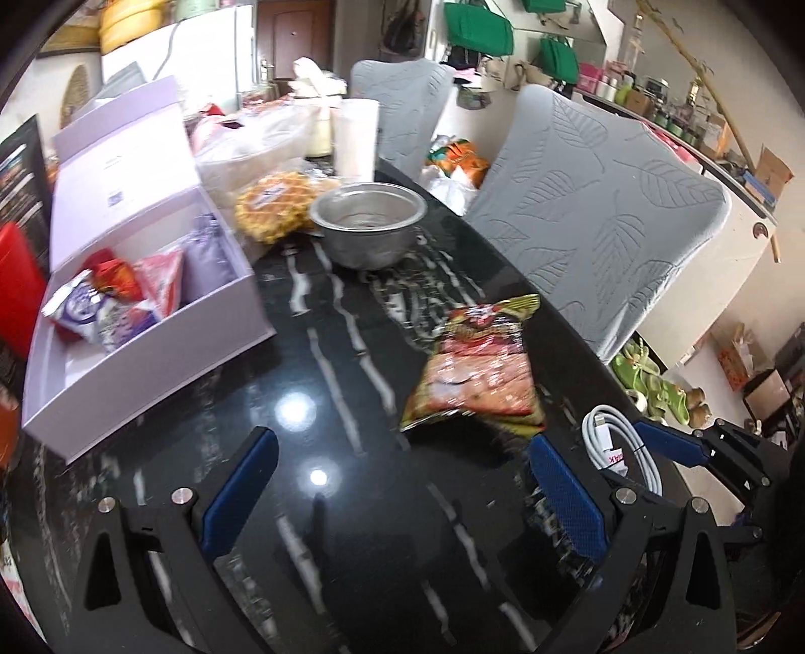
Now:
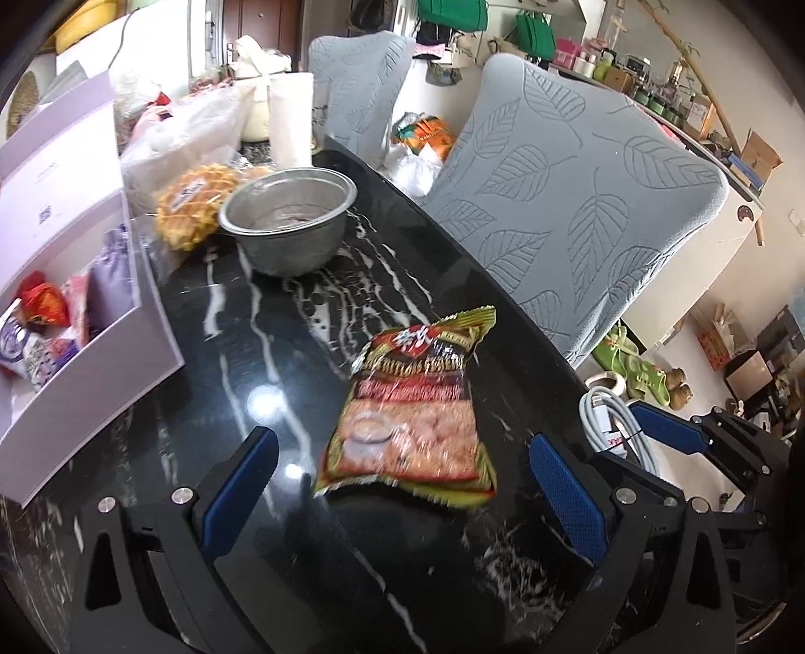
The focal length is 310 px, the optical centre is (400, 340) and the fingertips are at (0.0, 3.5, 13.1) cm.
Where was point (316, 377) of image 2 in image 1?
[395, 348]
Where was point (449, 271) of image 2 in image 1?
[496, 276]
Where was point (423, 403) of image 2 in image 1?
[491, 356]
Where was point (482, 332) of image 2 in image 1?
[530, 312]
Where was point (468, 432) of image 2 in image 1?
[525, 376]
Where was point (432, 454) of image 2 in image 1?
[498, 392]
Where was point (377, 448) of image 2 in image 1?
[457, 388]
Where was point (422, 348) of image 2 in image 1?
[488, 319]
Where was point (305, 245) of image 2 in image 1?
[383, 245]
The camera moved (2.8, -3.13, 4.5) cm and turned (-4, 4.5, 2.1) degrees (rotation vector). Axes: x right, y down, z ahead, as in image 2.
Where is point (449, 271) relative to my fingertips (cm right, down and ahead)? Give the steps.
Match in image 1: (496, 276)
Lens distortion: too large to triangulate
Depth by eye ≈ 24.3 cm
Right of the camera = (x - centre x) * depth / focal length = (449 - 400) * 24.3 / 310 = 3.8 cm
Down from the camera = (y - centre y) * depth / focal length = (271 - 340) * 24.3 / 310 = -5.4 cm
Offset = (right, down, depth) - fingertips = (3.8, -5.4, 24.3) - (0.0, 3.5, 13.1) = (3.8, -8.9, 11.2) cm
Is that point where the fingertips would close? no
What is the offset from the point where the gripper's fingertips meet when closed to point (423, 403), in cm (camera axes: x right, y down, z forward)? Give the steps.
Match in image 1: (491, 356)
Lens distortion: small
Without the rotation = (491, 356) rotated by (4, -4.5, -2.1) degrees = (465, 331)
Shift in y = 331 - 403 = -72 px
Pixels from centre = 331 - 340 = -9 px
Depth = (focal length * move down - pixels from centre * move ahead) / shift = (310 * (-3.13) - (-9) * 4.5) / (-72) = (-970.3 - (-40.5)) / (-72) = -929.8 / (-72) = 12.9 cm
Right of the camera = (x - centre x) * depth / focal length = (423 - 400) * 12.9 / 310 = 1.0 cm
Down from the camera = (y - centre y) * depth / focal length = (403 - 340) * 12.9 / 310 = 2.6 cm
Offset = (right, down, depth) - fingertips = (1.0, 2.6, 12.9) - (0.0, 3.5, 13.1) = (1.0, -0.9, -0.2) cm
Is that point where the fingertips would close? yes
